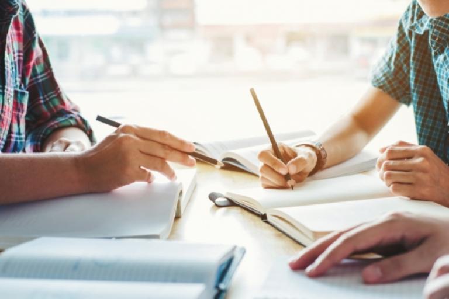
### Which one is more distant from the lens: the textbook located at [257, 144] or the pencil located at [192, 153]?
textbook

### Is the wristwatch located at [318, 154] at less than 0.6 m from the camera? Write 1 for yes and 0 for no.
0

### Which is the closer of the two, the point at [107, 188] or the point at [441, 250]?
point at [441, 250]

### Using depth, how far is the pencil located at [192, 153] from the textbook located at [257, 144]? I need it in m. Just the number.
0.288

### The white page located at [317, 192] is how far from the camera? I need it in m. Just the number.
1.127

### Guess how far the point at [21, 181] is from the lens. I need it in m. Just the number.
1.095

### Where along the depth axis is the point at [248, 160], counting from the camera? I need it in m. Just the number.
1.294

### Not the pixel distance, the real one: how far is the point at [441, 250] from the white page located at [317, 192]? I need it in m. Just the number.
0.269

